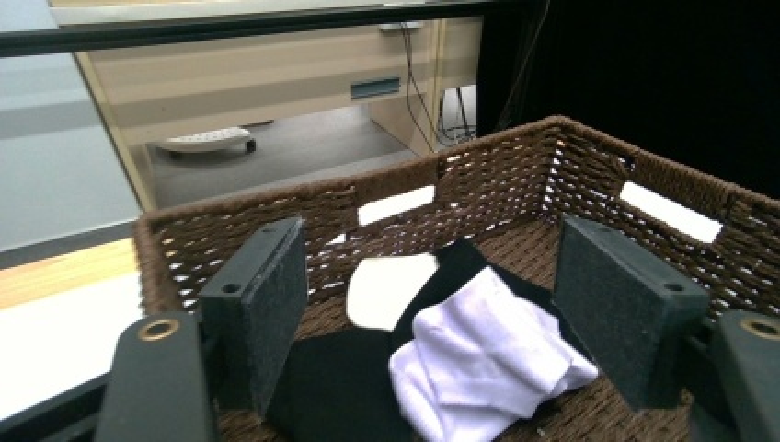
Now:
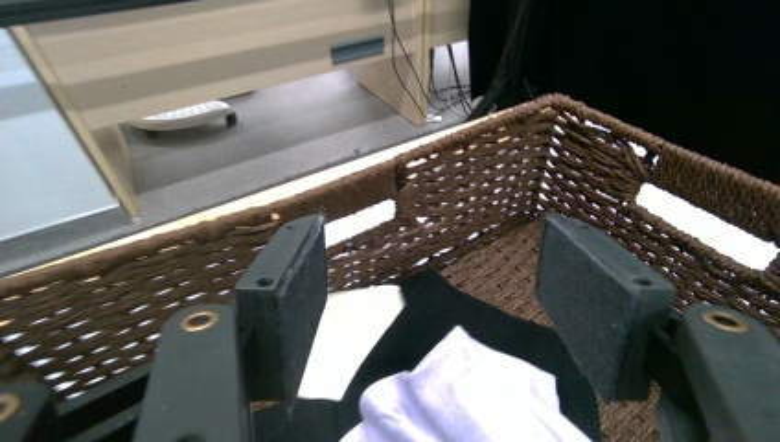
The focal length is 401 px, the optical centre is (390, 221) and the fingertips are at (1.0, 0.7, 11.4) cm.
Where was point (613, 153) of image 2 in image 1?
[602, 159]
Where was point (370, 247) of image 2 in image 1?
[414, 222]
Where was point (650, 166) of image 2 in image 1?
[630, 168]
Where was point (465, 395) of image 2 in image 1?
[495, 307]
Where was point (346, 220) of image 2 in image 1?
[400, 196]
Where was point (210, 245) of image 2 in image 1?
[305, 203]
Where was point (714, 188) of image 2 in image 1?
[675, 182]
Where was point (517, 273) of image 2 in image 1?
[526, 255]
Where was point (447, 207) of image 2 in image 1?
[473, 197]
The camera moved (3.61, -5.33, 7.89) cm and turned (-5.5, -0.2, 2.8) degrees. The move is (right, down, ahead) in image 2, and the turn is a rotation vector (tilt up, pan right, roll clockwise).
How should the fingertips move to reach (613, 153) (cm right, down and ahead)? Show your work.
Match in image 1: (602, 159)
Lens distortion: small
Without the rotation = (602, 159) rotated by (5.5, 0.2, -2.8) degrees = (604, 108)
Shift in y = 108 − 153 = -45 px
Pixels from centre = 108 − 221 = -113 px
Depth = (focal length × move down − pixels from centre × move ahead) / shift = (401 × (-5.33) − (-113) × 7.89) / (-45) = (-2137.33 − (-891.57)) / (-45) = -1245.76 / (-45) = 27.7 cm
Right of the camera = (x − centre x) × depth / focal length = (613 − 390) × 27.7 / 401 = 15.4 cm
Down from the camera = (y − centre y) × depth / focal length = (153 − 221) × 27.7 / 401 = -4.7 cm
From the fingertips = (right, down, depth) − fingertips = (15.4, -4.7, 27.7) − (1.0, 0.7, 11.4) = (14.4, -5.4, 16.3) cm
If I closed now, would that point be between the fingertips? no
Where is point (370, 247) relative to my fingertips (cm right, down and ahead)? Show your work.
Match in image 1: (414, 222)
Lens distortion: small
Without the rotation = (414, 222) rotated by (5.5, 0.2, -2.8) degrees = (415, 182)
Shift in y = 182 − 247 = -65 px
Pixels from centre = 182 − 221 = -39 px
Depth = (focal length × move down − pixels from centre × move ahead) / shift = (401 × (-5.33) − (-39) × 7.89) / (-65) = (-2137.33 − (-307.71)) / (-65) = -1829.62 / (-65) = 28.1 cm
Right of the camera = (x − centre x) × depth / focal length = (370 − 390) × 28.1 / 401 = -1.4 cm
Down from the camera = (y − centre y) × depth / focal length = (247 − 221) × 28.1 / 401 = 1.8 cm
From the fingertips = (right, down, depth) − fingertips = (-1.4, 1.8, 28.1) − (1.0, 0.7, 11.4) = (-2.4, 1.1, 16.7) cm
If I closed now, would that point be between the fingertips? no
